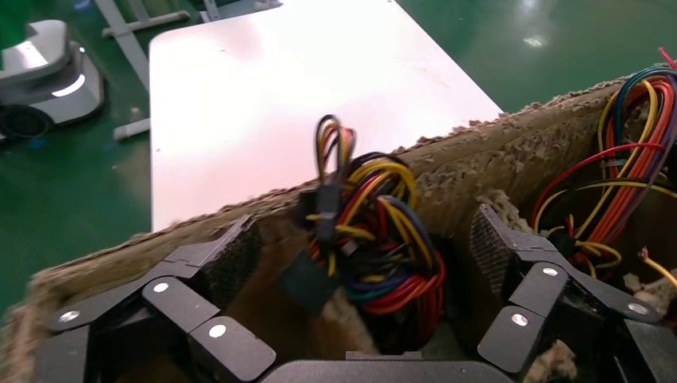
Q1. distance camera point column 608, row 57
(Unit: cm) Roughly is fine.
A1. 163 cm

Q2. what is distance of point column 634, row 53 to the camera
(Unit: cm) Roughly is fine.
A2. 164 cm

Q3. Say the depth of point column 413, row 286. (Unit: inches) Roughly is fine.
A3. 6 in

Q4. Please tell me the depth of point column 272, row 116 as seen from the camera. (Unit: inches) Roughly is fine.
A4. 24 in

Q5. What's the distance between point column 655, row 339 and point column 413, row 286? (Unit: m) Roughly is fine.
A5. 0.08 m

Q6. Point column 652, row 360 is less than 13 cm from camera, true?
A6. yes

